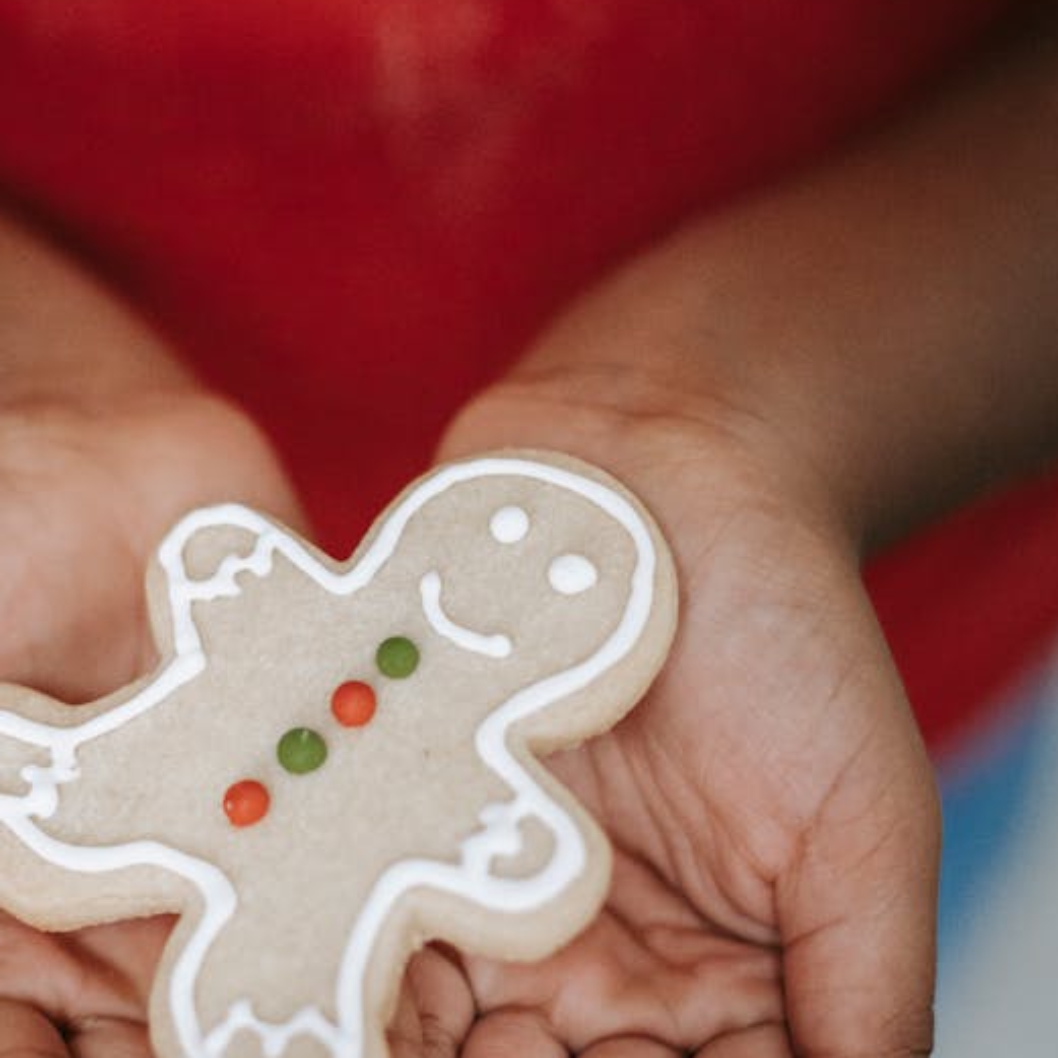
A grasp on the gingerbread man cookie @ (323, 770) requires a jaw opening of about 9.5 cm.
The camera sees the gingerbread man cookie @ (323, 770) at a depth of 41.9 cm.
